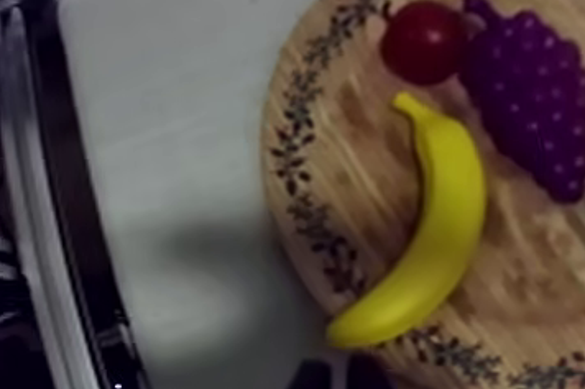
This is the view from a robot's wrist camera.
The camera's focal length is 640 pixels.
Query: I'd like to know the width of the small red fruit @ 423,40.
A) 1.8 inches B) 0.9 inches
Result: A) 1.8 inches
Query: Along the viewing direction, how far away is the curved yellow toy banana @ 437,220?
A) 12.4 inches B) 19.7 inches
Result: A) 12.4 inches
